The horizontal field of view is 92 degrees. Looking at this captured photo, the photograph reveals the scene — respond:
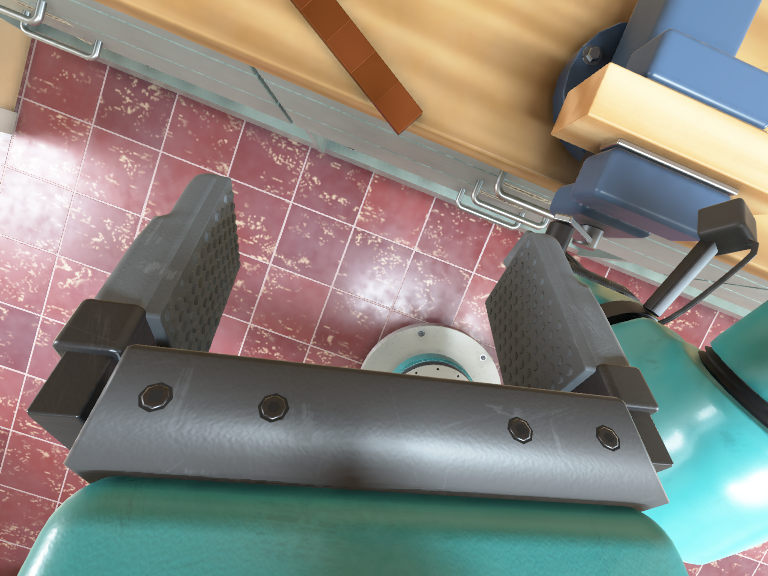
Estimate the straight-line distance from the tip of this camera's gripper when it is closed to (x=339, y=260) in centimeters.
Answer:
122.0

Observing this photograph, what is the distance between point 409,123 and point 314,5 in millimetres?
154

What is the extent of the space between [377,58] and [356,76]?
0.096 ft

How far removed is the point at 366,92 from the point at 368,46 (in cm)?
4.6

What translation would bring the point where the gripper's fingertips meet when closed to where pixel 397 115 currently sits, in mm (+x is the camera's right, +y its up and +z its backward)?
(17, 176, -280)

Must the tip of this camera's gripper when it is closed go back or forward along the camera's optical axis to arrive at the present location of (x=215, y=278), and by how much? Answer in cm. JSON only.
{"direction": "back", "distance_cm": 2.4}

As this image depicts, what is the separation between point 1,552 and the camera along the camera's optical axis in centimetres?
146.3

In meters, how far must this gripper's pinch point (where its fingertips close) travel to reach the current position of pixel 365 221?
1.212

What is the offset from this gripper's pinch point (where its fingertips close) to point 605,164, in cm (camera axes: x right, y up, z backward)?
(17.8, 8.5, -16.6)

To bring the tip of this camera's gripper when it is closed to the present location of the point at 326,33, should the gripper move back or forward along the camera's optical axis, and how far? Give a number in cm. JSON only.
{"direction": "forward", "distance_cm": 26.5}

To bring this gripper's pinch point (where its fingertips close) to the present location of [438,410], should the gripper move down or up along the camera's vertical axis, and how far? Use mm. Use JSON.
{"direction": "down", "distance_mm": 35}

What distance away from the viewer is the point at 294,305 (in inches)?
53.41

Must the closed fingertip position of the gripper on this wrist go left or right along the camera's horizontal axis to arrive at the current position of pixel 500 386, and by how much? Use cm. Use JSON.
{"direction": "right", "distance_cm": 2.5}

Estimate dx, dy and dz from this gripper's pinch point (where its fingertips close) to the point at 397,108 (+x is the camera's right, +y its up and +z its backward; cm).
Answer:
(1.7, 18.3, -27.9)

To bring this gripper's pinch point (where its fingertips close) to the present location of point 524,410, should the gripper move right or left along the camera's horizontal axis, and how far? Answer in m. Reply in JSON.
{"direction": "right", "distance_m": 0.028}

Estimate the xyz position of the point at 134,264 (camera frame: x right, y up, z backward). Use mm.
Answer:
(-54, 5, -81)

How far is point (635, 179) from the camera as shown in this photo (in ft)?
0.969

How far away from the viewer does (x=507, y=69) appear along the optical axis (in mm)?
417

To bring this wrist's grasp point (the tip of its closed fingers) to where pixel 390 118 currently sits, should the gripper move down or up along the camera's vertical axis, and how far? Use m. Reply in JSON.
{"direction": "up", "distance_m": 0.173}

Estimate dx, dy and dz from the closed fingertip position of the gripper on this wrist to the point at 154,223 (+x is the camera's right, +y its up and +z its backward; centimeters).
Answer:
(-5.4, 0.2, 4.0)
